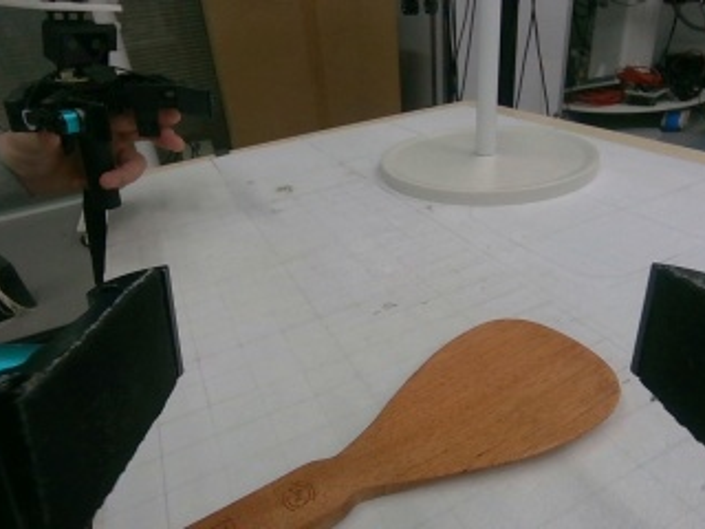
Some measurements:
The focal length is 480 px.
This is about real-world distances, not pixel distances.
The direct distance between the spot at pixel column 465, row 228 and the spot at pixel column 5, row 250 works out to 229.4 cm.
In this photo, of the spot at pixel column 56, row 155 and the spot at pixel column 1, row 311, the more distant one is the spot at pixel column 1, row 311.
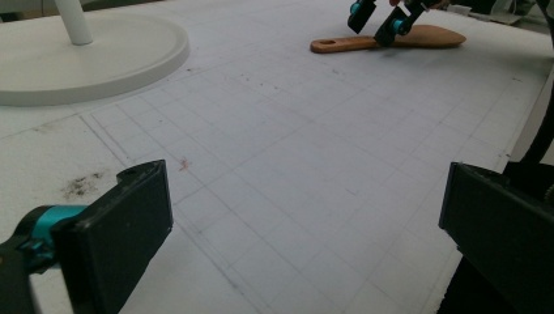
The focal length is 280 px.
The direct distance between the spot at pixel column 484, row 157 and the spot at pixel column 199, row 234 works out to 20.0 cm.
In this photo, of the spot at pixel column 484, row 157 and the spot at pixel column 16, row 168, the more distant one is the spot at pixel column 484, row 157.
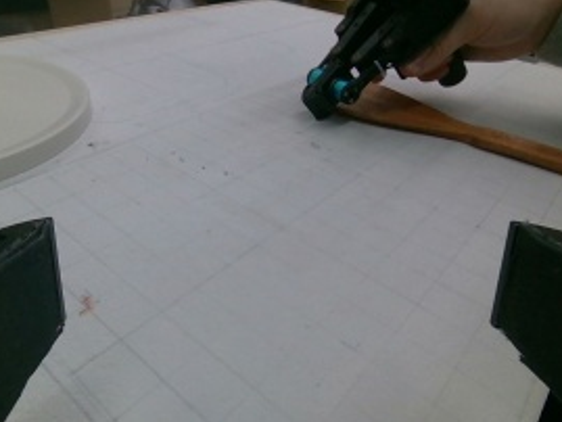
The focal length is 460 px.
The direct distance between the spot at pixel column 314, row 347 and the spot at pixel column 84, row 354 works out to 8.4 cm.
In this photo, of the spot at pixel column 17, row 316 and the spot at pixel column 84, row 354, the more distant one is the spot at pixel column 84, row 354.
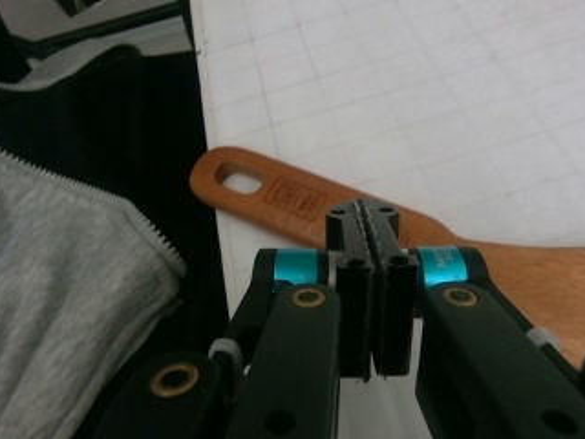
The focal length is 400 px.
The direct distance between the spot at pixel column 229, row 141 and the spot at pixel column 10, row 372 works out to 12.7 cm.
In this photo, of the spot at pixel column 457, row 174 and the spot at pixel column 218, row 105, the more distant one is the spot at pixel column 218, row 105.
